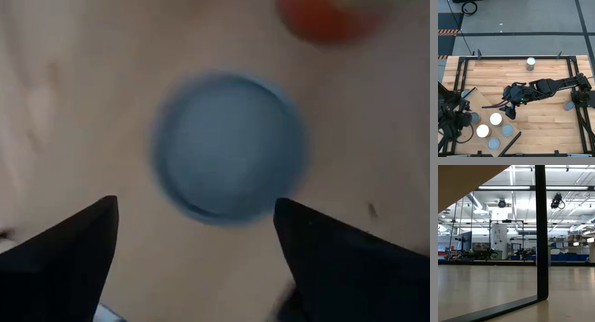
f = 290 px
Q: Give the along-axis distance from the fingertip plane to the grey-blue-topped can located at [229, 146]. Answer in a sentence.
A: That'd be 8 cm.
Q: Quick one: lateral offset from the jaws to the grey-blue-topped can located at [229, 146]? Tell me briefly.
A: 2 cm to the right or so.
